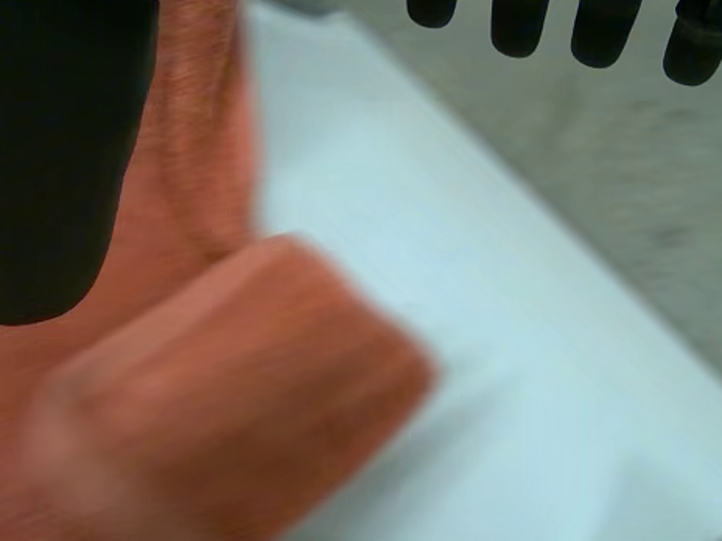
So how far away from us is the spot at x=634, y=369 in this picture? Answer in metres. 0.511
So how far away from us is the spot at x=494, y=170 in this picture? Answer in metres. 0.690
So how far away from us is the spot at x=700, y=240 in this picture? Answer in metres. 0.592
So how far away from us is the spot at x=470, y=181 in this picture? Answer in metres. 0.621
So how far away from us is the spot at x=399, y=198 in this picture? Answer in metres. 0.504
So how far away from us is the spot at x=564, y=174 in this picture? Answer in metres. 0.670
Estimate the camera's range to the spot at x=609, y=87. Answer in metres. 0.623
